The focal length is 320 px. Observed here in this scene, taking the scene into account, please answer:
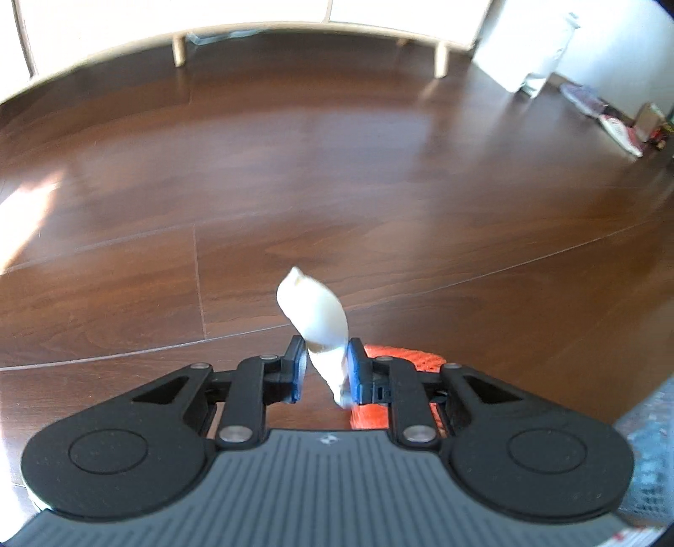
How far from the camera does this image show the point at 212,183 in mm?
374

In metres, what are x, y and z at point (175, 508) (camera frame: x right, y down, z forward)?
(-0.027, 0.041, 0.036)

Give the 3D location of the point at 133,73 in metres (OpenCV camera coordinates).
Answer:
(-0.484, -0.491, 0.498)

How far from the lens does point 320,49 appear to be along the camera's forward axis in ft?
2.099

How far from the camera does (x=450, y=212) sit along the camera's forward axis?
41.8 centimetres

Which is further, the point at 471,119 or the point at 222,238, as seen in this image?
the point at 471,119

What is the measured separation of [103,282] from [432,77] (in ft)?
2.784

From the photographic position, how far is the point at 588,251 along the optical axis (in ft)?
1.455

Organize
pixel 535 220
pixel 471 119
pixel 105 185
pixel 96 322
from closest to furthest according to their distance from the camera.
pixel 96 322, pixel 105 185, pixel 535 220, pixel 471 119

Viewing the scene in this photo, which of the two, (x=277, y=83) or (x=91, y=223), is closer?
(x=91, y=223)

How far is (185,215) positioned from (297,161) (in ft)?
0.574

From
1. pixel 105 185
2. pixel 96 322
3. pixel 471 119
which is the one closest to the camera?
pixel 96 322

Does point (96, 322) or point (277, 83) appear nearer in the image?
point (96, 322)

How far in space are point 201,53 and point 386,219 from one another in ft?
2.135

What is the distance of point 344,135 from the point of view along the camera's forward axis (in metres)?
0.461

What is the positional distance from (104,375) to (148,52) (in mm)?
835

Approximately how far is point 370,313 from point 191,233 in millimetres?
231

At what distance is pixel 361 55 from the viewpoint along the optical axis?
653mm

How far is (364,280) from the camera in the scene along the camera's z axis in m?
0.344

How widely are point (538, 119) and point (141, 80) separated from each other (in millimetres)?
1095

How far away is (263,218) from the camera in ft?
1.184

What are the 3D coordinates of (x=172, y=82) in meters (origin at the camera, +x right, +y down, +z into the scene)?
(-0.341, -0.413, 0.487)

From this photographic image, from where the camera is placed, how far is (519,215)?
1.463 feet
